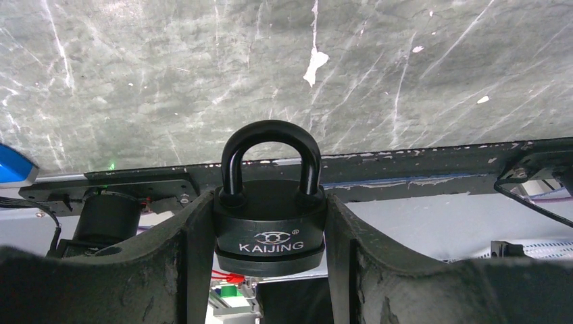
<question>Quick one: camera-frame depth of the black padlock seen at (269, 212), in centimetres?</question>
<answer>roughly 12.6 cm</answer>
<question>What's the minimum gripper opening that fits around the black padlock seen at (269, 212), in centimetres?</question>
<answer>roughly 5.0 cm</answer>
